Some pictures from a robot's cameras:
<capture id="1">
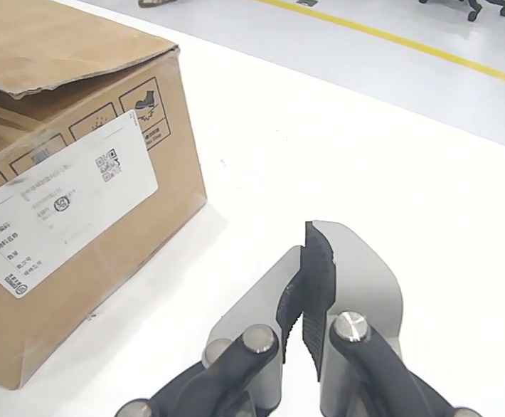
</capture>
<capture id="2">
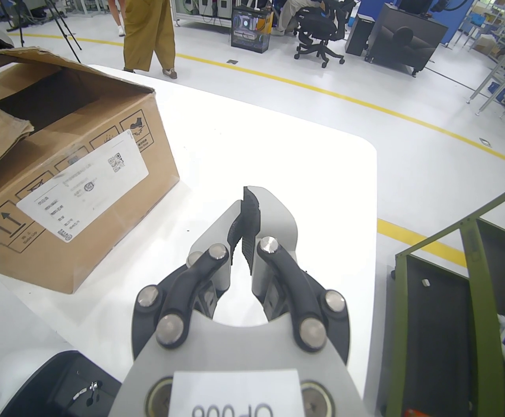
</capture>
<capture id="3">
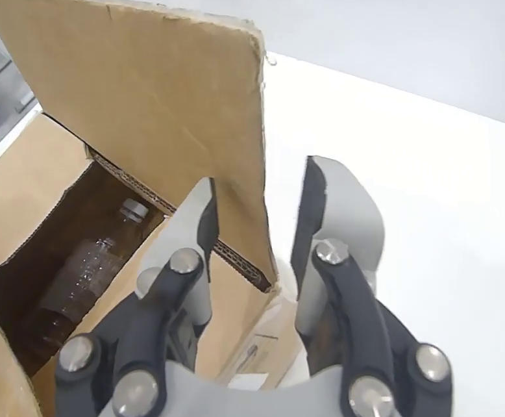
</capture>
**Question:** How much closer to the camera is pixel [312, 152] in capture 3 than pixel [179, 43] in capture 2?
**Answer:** 82.1 inches.

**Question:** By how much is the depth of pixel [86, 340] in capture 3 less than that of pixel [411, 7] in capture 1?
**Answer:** 90.6 inches.

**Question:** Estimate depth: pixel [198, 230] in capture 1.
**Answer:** ~14.2 inches.

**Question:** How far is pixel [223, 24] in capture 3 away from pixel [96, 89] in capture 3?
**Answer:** ~4.5 inches.

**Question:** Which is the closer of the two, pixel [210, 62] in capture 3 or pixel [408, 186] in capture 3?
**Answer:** Pixel [210, 62] in capture 3.

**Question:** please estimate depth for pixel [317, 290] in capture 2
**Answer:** ~2.9 inches.

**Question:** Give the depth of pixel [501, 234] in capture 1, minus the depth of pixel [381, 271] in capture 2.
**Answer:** -22.8 inches.

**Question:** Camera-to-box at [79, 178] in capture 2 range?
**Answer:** ~7.6 inches.

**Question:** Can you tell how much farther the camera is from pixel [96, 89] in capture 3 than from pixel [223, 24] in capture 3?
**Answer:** ~3.3 inches.

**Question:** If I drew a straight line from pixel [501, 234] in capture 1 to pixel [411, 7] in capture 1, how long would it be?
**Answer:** ~103.5 inches.

